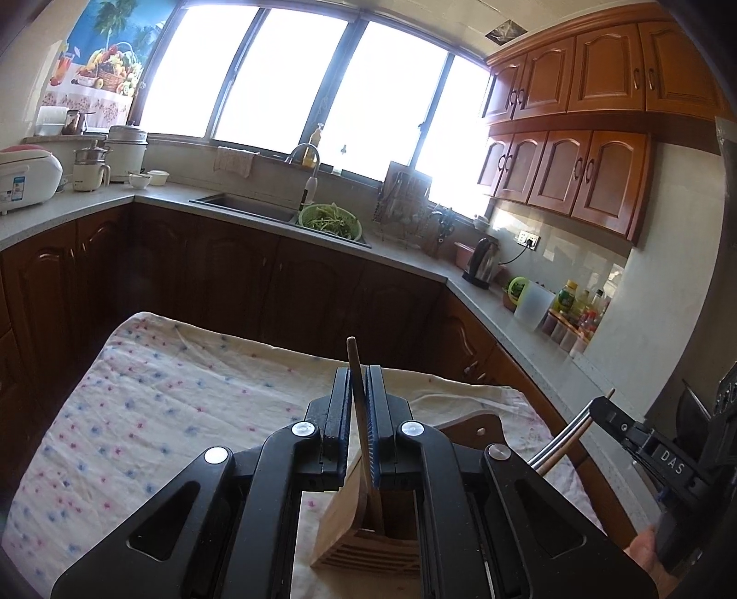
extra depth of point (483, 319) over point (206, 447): 63.4 cm
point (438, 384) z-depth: 47.4 cm
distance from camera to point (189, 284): 109.2 cm
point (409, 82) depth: 143.2 cm
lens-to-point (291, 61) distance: 131.0 cm
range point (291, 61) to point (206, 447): 202.3 cm
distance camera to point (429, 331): 123.1 cm
